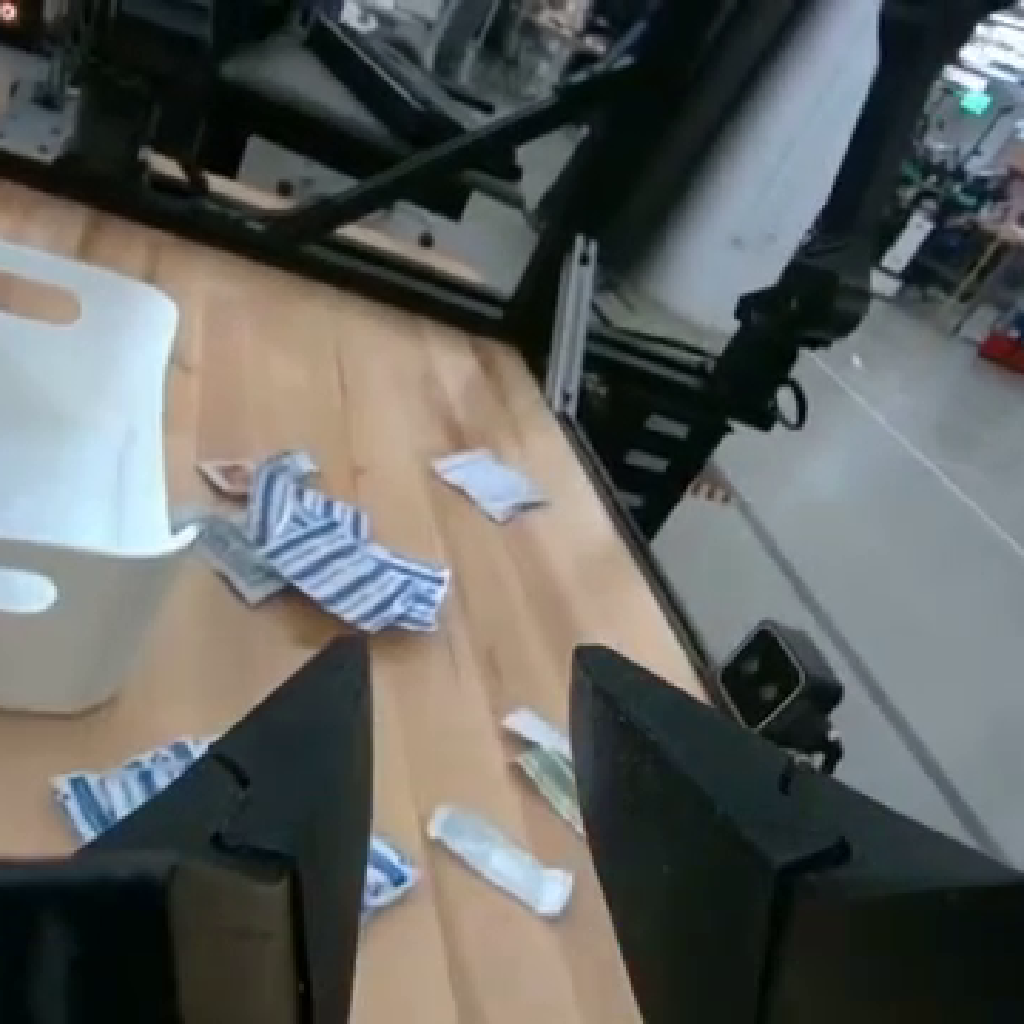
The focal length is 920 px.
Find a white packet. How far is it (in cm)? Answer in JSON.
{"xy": [539, 883], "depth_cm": 29.9}
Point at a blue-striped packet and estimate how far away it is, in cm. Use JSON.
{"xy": [95, 795], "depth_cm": 26.2}
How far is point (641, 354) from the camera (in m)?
0.819
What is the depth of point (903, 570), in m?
2.288
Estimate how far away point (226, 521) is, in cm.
36.9
